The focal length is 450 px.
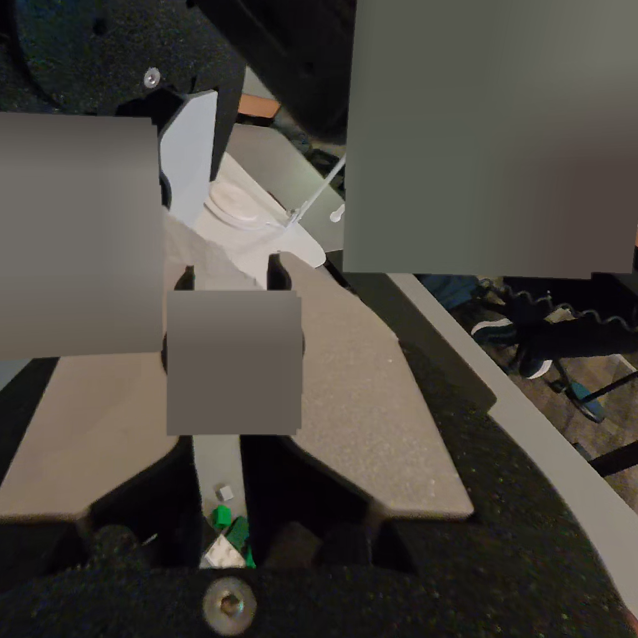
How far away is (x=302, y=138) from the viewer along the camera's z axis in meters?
2.814

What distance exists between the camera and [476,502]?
71 millimetres

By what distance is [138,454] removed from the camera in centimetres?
6.8

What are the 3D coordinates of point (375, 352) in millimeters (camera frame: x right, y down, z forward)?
(10, 6, 96)

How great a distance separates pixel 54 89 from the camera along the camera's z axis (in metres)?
0.099

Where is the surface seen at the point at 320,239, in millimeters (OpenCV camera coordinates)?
(-6, -107, 587)

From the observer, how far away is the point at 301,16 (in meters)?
0.063

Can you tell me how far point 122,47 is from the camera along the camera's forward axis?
0.107 meters

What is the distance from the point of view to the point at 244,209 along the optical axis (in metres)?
0.498

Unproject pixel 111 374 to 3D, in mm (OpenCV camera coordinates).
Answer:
(-41, 10, 80)

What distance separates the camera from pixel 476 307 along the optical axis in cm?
261.1

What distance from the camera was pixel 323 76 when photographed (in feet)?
0.218

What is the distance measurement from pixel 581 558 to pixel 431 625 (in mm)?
26
